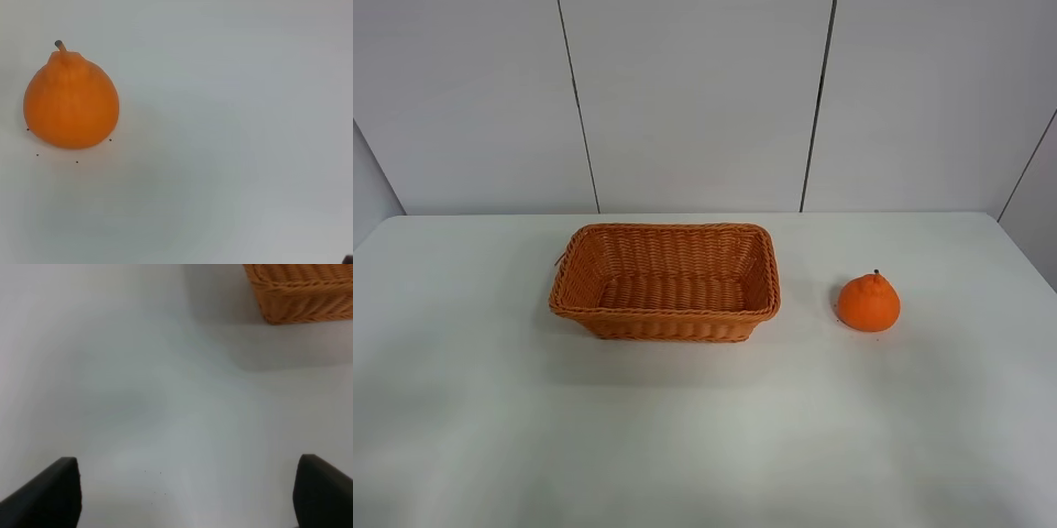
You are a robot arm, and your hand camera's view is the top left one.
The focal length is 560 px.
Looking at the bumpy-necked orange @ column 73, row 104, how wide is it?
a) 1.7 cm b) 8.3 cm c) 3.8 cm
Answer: b) 8.3 cm
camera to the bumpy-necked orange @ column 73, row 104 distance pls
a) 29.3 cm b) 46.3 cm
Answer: b) 46.3 cm
